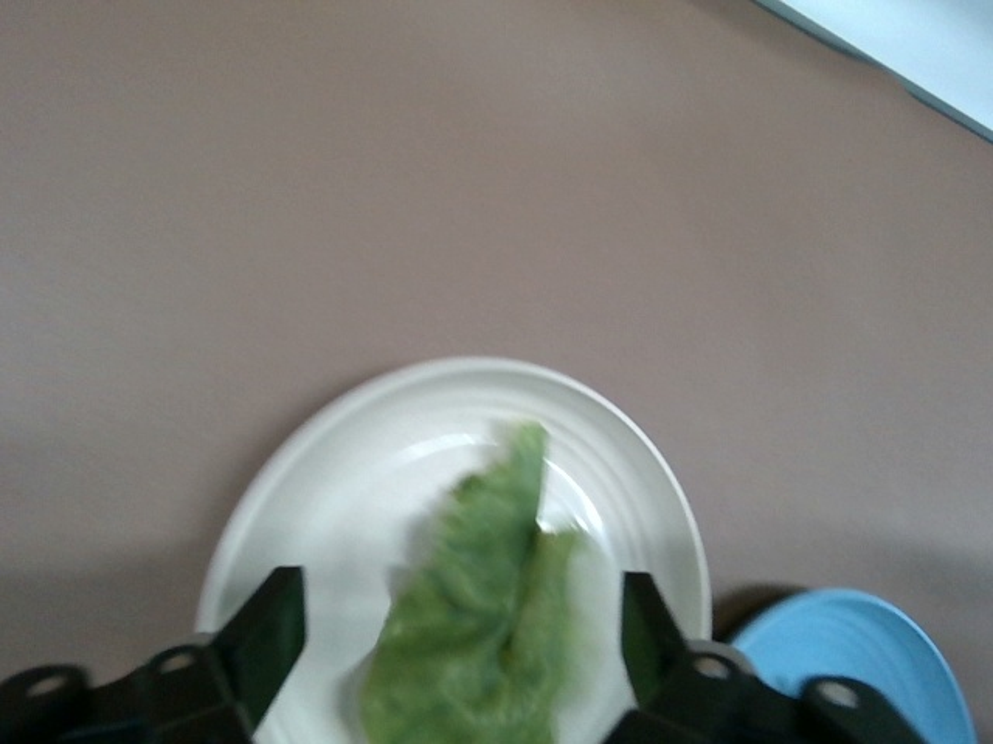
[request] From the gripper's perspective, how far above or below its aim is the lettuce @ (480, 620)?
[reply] 34mm down
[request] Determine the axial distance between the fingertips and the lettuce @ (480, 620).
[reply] about 58mm
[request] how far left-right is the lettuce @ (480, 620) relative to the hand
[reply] 2mm to the right
